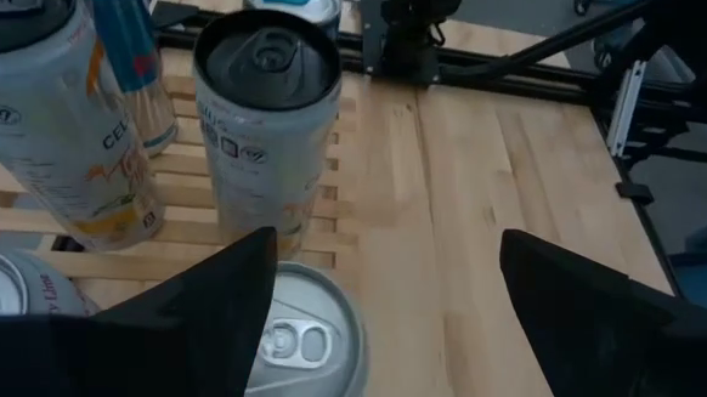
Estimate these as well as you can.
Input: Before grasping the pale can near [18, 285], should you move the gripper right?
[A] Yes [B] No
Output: [B]
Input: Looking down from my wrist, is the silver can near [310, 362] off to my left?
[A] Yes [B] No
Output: [A]
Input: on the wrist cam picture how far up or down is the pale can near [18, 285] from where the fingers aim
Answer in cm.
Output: 1.7cm down.
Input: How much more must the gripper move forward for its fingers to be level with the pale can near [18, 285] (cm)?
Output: 0.7cm.
